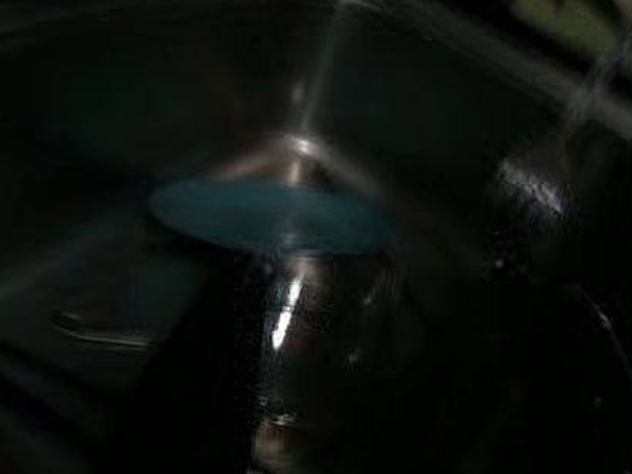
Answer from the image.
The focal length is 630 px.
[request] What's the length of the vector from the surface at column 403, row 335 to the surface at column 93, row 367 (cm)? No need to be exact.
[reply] 23 centimeters
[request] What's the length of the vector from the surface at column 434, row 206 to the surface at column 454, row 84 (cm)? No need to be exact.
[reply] 12 centimeters
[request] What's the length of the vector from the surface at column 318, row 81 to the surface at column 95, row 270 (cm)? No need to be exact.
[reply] 27 centimeters
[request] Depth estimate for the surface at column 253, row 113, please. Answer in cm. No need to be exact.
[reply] 57 centimeters
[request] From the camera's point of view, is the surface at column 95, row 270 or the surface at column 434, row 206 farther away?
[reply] the surface at column 434, row 206
